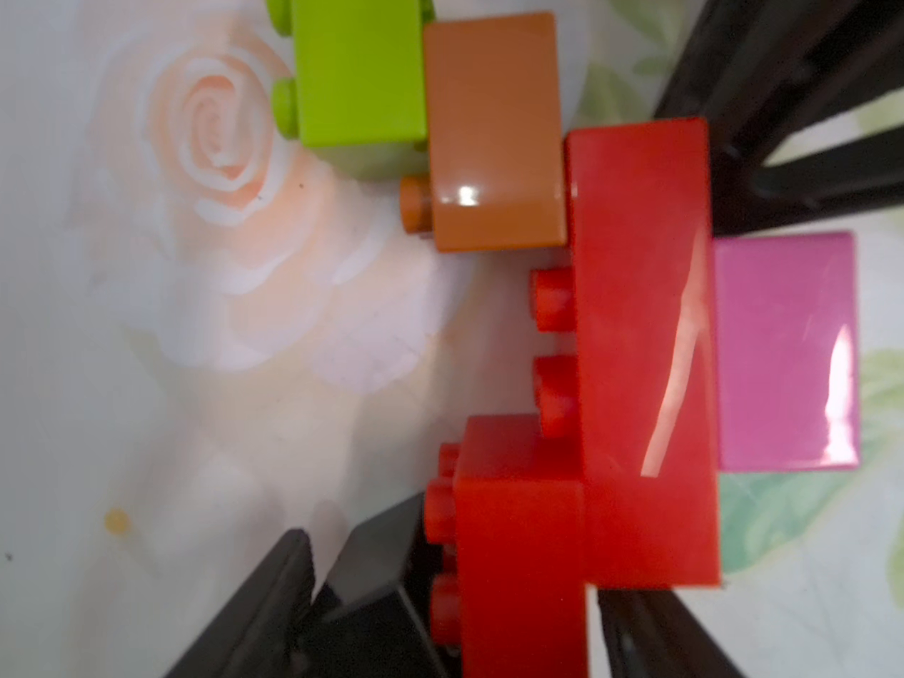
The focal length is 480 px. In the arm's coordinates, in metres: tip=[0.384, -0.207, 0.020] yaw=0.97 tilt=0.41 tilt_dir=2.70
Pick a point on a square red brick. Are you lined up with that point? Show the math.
Square red brick: at (518, 554)
Spot straight below the gripper: (458, 557)
Gap right in the image ≈ 0.010 m
Gap up in the image ≈ 0.014 m
Image right, in the arm's axes = (cos(yaw), sin(yaw)) = (cos(0.97), sin(0.97)) = (0.565, 0.825)
Image up, in the arm's axes = (-sin(yaw), cos(yaw)) = (-0.825, 0.565)
Move = gap right · image right + gap up · image up = 0.010 · (0.565, 0.825) + 0.014 · (-0.825, 0.565) = (-0.006, 0.016) m
Target = tip + move = (0.384, -0.207) + (-0.006, 0.016) = (0.378, -0.191) m
Distance to move = √((-0.006)² + 0.016²) = 0.017 m
Lined up (within 0.02 m)? 0.017 < 0.02, so yes
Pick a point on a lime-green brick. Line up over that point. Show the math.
Lime-green brick: at (354, 33)
Spot straight below the gripper: (458, 557)
Gap right in the image ≈ -0.016 m
Gap up in the image ≈ 0.089 m
Image right, in the arm's axes = (cos(yaw), sin(yaw)) = (cos(0.97), sin(0.97)) = (0.565, 0.825)
Image up, in the arm's axes = (-sin(yaw), cos(yaw)) = (-0.825, 0.565)
Move = gap right · image right + gap up · image up = -0.016 · (0.565, 0.825) + 0.089 · (-0.825, 0.565) = (-0.082, 0.037) m
Target = tip + move = (0.384, -0.207) + (-0.082, 0.037) = (0.302, -0.170) m
Distance to move = √((-0.082)² + 0.037²) = 0.090 m
Lined up to begin with (within 0.02 m)? 0.090 ≥ 0.02, so no
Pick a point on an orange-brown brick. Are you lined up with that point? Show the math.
Orange-brown brick: at (491, 130)
Spot straight below the gripper: (458, 557)
Gap right in the image ≈ 0.006 m
Gap up in the image ≈ 0.074 m
Image right, in the arm's axes = (cos(yaw), sin(yaw)) = (cos(0.97), sin(0.97)) = (0.565, 0.825)
Image up, in the arm's axes = (-sin(yaw), cos(yaw)) = (-0.825, 0.565)
Move = gap right · image right + gap up · image up = 0.006 · (0.565, 0.825) + 0.074 · (-0.825, 0.565) = (-0.058, 0.047) m
Target = tip + move = (0.384, -0.207) + (-0.058, 0.047) = (0.326, -0.160) m
Distance to move = √((-0.058)² + 0.047²) = 0.075 m
Lined up (within 0.02 m)? 0.075 ≥ 0.02, so no
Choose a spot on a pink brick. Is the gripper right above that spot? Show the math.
Pink brick: at (786, 349)
Spot straight below the gripper: (458, 557)
Gap right in the image ≈ 0.049 m
Gap up in the image ≈ 0.043 m
Image right, in the arm's axes = (cos(yaw), sin(yaw)) = (cos(0.97), sin(0.97)) = (0.565, 0.825)
Image up, in the arm's axes = (-sin(yaw), cos(yaw)) = (-0.825, 0.565)
Move = gap right · image right + gap up · image up = 0.049 · (0.565, 0.825) + 0.043 · (-0.825, 0.565) = (-0.008, 0.065) m
Target = tip + move = (0.384, -0.207) + (-0.008, 0.065) = (0.376, -0.142) m
Distance to move = √((-0.008)² + 0.065²) = 0.065 m
Lined up (within 0.02 m)? 0.065 ≥ 0.02, so no
